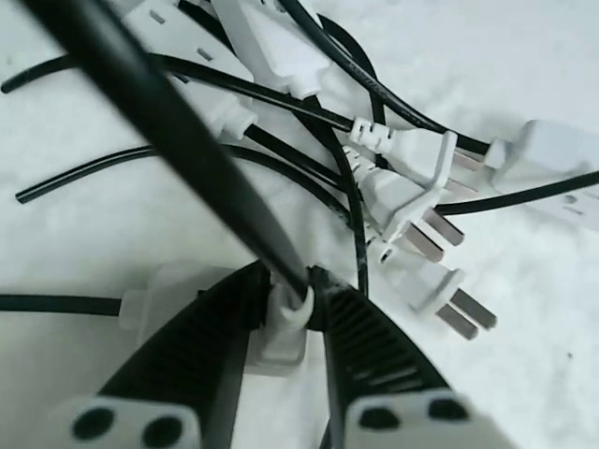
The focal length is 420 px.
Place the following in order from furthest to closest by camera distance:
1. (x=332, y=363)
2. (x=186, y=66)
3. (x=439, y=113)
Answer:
(x=439, y=113)
(x=186, y=66)
(x=332, y=363)

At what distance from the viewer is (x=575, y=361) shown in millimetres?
154

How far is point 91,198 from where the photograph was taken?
14.7 cm

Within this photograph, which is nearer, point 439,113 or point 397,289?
point 397,289

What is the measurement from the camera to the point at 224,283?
125mm

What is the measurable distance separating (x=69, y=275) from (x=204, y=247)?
1.72 inches

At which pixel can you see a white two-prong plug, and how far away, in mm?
[282,329], 123 mm

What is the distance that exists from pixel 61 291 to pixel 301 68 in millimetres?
110

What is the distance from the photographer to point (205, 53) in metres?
0.153

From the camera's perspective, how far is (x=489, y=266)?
16.0 centimetres

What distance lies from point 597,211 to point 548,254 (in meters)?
0.023

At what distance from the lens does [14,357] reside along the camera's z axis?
5.13 inches

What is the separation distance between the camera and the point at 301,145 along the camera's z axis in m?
0.164

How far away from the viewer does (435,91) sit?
0.178 meters

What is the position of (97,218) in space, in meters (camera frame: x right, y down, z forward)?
(-0.067, 0.000, 0.146)

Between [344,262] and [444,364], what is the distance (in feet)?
0.159

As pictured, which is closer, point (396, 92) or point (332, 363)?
point (332, 363)

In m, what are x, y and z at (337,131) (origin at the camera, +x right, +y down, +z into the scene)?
(0.016, -0.034, 0.161)
